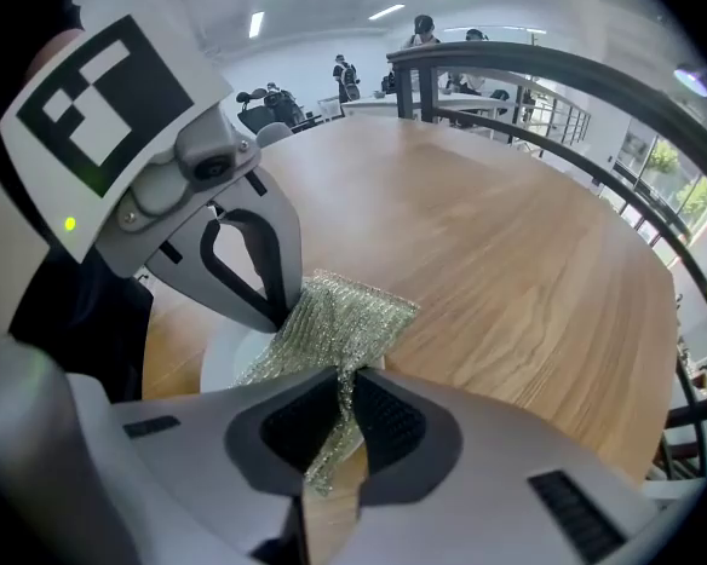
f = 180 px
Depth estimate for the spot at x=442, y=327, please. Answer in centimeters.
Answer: It's about 13.1 cm away.
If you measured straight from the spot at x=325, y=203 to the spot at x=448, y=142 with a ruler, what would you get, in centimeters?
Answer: Straight line: 34.8 cm.
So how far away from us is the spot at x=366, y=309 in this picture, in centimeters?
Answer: Close to 11.9 cm.
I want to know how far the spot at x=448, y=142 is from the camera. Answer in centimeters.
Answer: Its depth is about 33.7 cm.
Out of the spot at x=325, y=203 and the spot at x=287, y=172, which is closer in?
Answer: The spot at x=325, y=203, it seems.
